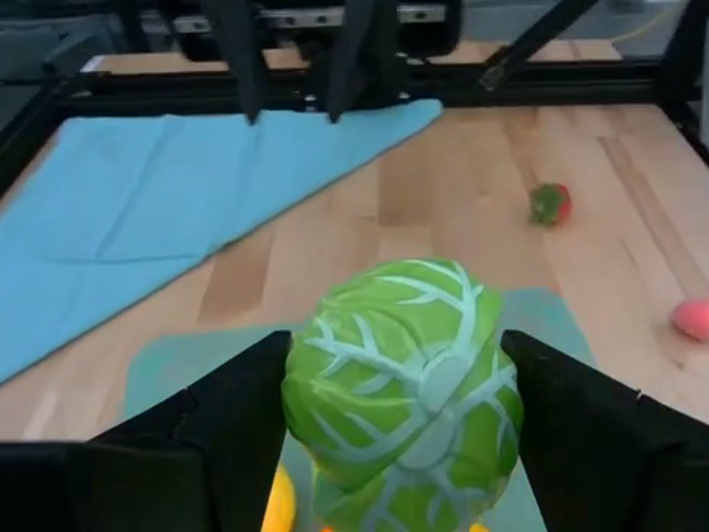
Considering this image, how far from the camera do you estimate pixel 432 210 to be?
0.443 meters

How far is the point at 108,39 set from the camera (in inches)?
115.20

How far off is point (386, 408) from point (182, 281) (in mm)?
352

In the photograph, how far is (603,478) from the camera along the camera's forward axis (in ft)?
0.223

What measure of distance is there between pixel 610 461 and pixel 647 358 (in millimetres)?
311

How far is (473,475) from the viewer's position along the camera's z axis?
0.080 metres

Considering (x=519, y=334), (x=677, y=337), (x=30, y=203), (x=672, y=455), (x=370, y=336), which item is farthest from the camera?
(x=30, y=203)

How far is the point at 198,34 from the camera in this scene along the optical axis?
31.5 cm

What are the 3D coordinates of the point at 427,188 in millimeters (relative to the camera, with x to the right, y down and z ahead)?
(71, -75, 465)

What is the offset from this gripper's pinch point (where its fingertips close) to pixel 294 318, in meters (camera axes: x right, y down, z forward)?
(-0.056, 0.020, 0.255)

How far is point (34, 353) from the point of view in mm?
349

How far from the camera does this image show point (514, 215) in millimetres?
433

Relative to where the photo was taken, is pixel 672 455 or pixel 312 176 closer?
pixel 672 455

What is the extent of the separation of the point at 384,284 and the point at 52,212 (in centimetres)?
48.1

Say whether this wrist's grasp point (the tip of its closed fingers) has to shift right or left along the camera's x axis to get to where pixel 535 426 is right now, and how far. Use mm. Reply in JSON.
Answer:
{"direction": "right", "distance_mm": 23}

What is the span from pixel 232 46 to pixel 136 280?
0.212 meters

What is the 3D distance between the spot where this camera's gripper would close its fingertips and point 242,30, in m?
0.240

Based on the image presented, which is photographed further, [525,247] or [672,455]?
[525,247]

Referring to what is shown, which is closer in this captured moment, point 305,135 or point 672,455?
point 672,455

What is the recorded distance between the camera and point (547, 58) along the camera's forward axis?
0.601 meters

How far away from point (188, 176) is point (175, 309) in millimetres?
171

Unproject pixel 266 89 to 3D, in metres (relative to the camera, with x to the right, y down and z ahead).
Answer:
(-0.052, -0.105, 0.286)

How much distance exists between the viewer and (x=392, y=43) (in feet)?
0.980

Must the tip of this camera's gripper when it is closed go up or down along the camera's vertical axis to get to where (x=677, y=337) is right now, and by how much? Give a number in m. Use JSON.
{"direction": "down", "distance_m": 0.031}

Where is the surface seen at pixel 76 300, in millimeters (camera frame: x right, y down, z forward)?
(-224, 28, 382)

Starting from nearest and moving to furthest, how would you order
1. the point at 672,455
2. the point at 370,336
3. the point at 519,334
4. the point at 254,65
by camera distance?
1. the point at 672,455
2. the point at 370,336
3. the point at 519,334
4. the point at 254,65

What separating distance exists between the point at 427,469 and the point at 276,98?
553mm
